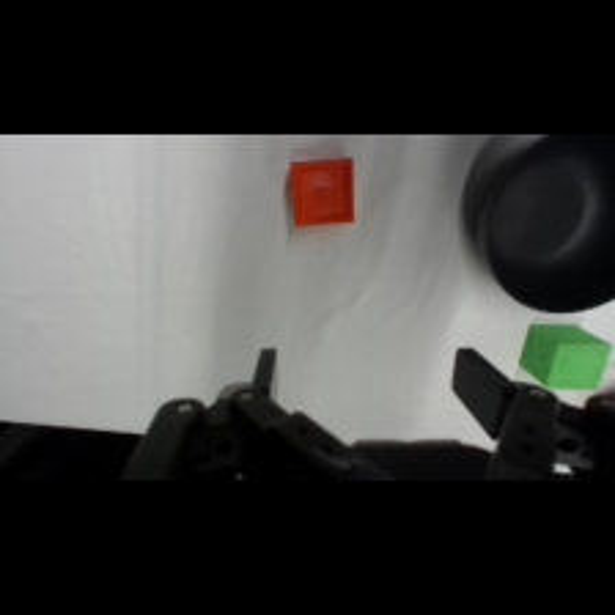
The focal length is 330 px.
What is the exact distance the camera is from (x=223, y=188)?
0.34 m

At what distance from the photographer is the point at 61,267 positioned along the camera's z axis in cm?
37.4

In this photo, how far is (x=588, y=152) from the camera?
0.32 meters

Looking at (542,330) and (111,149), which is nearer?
(111,149)

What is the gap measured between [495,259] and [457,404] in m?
0.20

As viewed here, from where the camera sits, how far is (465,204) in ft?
1.15

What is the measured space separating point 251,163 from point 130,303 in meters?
0.21

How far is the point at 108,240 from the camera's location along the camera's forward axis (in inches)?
14.31

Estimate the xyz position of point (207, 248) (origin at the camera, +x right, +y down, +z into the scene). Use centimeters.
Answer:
(-11.2, -7.0, 36.7)

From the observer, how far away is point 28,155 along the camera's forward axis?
33.3cm

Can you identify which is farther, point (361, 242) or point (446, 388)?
point (446, 388)

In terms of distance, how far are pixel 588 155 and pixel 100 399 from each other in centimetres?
61.7

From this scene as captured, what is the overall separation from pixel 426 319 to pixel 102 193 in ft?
1.26

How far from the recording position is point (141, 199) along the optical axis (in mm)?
349

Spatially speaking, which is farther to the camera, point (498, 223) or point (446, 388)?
point (446, 388)

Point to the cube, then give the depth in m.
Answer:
(322,190), 0.299 m

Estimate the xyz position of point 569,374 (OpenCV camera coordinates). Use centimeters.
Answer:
(28.6, 6.9, 36.4)

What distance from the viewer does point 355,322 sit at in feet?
1.30

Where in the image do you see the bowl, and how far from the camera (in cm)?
(547, 226), 35.5 cm
